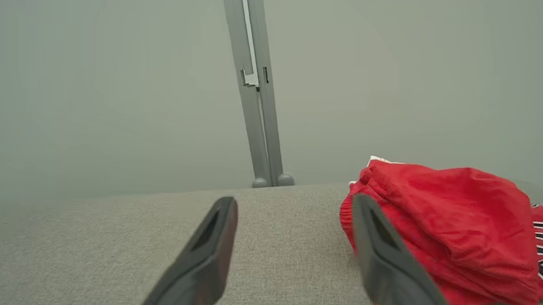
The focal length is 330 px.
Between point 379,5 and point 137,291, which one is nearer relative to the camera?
point 137,291

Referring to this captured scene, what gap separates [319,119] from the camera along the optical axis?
0.755 meters

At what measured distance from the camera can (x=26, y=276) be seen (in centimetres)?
36.0

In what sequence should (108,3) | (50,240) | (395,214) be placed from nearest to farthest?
(395,214)
(50,240)
(108,3)

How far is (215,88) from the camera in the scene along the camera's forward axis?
2.368 ft

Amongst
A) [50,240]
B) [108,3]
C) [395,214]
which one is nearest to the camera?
[395,214]

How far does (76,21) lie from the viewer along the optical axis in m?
0.672

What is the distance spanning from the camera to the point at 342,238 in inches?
14.07

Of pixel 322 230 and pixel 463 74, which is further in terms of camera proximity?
pixel 463 74

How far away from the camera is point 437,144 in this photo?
2.468 ft

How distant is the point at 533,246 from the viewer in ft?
0.811

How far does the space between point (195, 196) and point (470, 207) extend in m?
0.359

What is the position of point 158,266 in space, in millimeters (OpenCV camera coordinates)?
(-118, 121, 344)

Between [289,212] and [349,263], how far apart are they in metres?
0.121

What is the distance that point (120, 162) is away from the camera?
794mm

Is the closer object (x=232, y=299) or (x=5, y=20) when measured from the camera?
(x=232, y=299)

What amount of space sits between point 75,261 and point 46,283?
1.45 inches

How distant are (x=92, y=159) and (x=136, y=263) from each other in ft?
1.710

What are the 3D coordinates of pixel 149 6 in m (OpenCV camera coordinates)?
(-0.233, -0.279, 0.660)

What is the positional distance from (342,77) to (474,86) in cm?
27.9

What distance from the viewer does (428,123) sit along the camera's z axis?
738 millimetres

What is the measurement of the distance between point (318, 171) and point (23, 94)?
67.4cm

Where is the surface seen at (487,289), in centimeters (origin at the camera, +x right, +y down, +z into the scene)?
(17.2, 10.9, 24.8)
